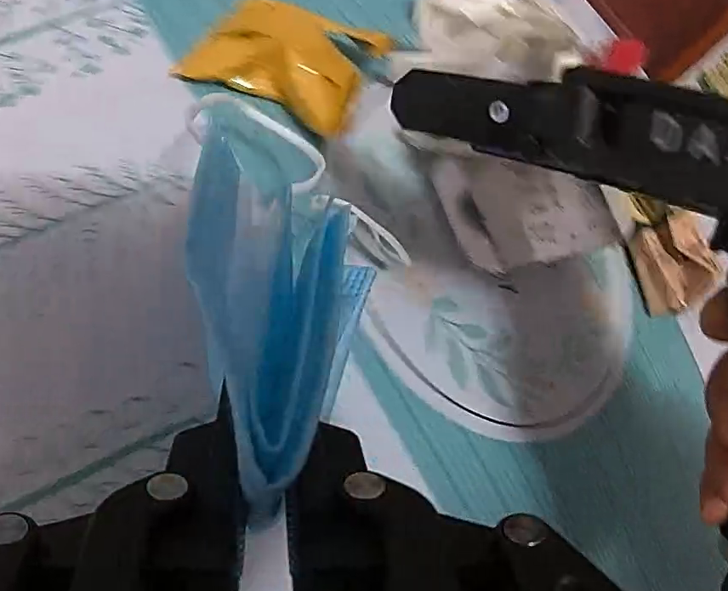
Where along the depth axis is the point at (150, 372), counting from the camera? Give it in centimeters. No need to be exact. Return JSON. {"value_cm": 15}
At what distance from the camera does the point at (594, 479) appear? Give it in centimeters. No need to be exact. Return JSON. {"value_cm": 22}
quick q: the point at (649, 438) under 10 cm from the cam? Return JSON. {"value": false}
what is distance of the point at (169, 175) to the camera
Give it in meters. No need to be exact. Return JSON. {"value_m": 0.18}
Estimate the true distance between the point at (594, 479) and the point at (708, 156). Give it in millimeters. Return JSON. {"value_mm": 182}
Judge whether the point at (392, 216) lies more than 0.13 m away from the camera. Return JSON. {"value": true}
